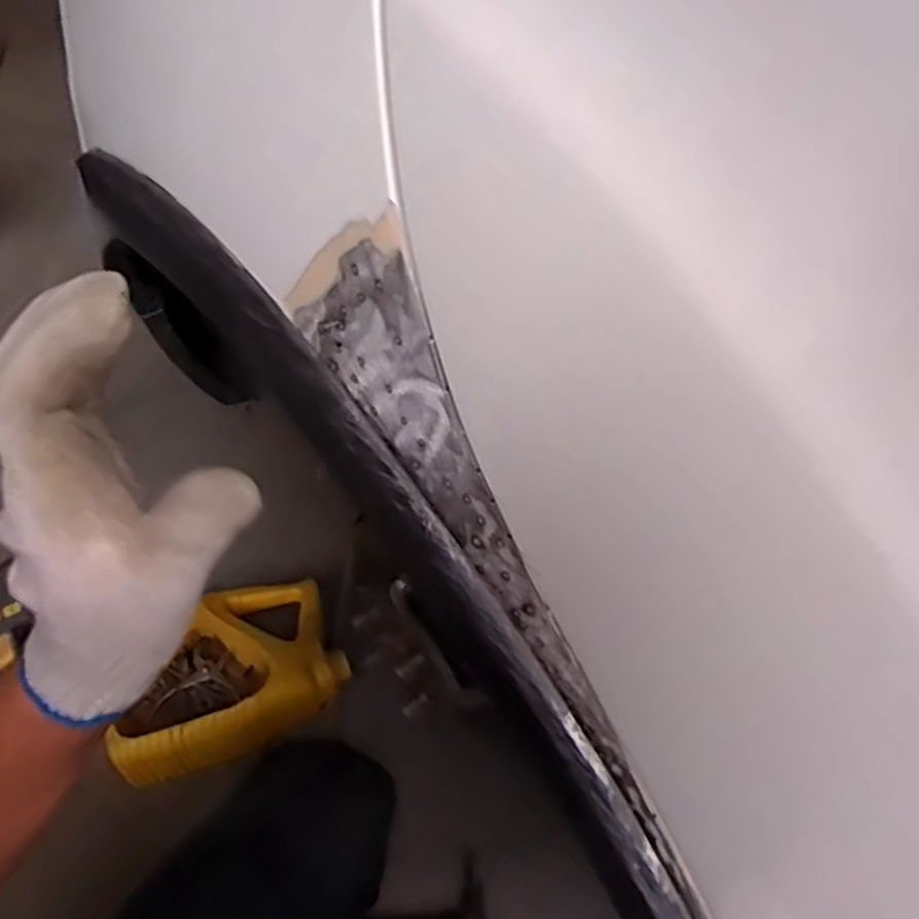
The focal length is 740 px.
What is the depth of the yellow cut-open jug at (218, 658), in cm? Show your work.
Edges: (106, 753), (344, 655)
True span ≈ 34.4 cm
Apparent span = sqrt((344 - 106)^2 + (753 - 655)^2) = 257 px
Depth = focal length * true span / apparent span = 740 * 34.4 / 257 = 99.1 cm
